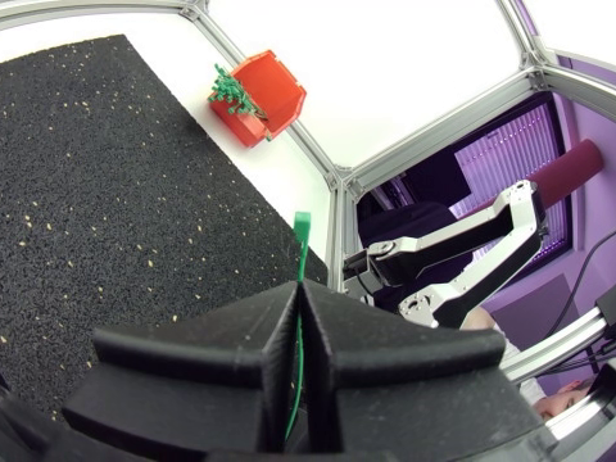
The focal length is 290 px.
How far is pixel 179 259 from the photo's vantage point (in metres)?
0.293

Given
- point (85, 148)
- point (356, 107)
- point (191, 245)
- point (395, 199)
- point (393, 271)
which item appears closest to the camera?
point (85, 148)

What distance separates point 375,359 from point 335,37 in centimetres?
79.0

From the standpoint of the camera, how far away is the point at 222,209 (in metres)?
0.392

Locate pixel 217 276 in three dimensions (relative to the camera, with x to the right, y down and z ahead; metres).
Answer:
(-0.106, 0.055, 0.331)

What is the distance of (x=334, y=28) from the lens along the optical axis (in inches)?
24.34

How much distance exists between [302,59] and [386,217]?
705 mm

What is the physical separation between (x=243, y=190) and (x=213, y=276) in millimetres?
173

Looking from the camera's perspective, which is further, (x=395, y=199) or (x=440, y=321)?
(x=395, y=199)

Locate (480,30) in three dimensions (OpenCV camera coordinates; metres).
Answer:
(0.481, -0.533, 0.548)

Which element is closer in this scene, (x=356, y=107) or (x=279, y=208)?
(x=279, y=208)

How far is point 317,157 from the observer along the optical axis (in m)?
0.818

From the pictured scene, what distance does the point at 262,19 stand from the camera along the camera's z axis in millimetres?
616

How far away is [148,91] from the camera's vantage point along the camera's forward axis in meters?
0.346

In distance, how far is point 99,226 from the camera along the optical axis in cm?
22.3

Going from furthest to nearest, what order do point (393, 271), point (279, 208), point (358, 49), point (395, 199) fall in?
point (395, 199), point (358, 49), point (279, 208), point (393, 271)

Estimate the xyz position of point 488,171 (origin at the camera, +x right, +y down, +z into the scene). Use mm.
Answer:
(1765, -547, 2410)

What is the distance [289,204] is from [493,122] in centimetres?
243.3

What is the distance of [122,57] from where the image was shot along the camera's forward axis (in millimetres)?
317

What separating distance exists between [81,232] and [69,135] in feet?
0.367

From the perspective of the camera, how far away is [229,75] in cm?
42.0

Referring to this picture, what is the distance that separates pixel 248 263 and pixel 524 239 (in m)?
0.381

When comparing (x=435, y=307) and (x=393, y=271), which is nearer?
(x=435, y=307)
